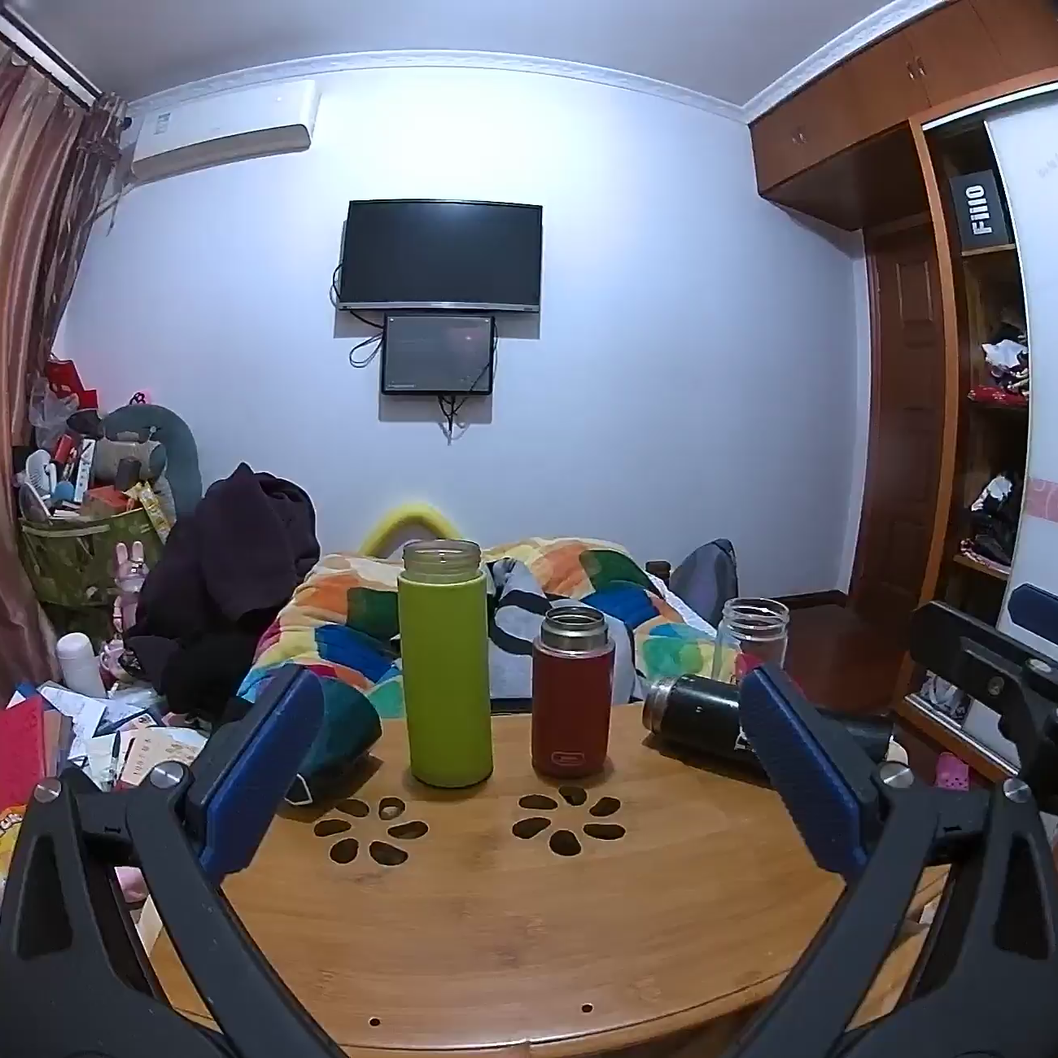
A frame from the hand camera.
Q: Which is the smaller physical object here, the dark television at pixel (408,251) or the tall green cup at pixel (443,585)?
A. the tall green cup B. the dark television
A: A
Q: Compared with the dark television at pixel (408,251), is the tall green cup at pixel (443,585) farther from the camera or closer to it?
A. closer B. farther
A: A
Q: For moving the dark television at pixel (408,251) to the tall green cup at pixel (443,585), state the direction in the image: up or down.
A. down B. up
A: A
